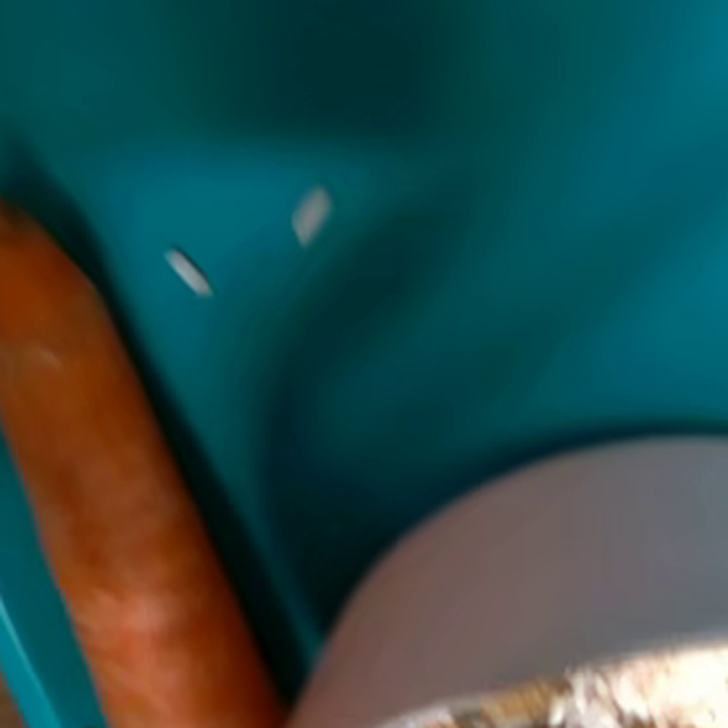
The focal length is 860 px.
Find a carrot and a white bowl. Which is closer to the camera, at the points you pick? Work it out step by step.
Carrot: pixel (190, 697), depth ≈ 11.8 cm
White bowl: pixel (655, 576), depth ≈ 8.9 cm
Compare the depths: 8.9 < 11.8
Closer: white bowl
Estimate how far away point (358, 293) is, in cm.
10.3
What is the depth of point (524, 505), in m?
0.109
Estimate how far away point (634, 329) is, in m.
0.105
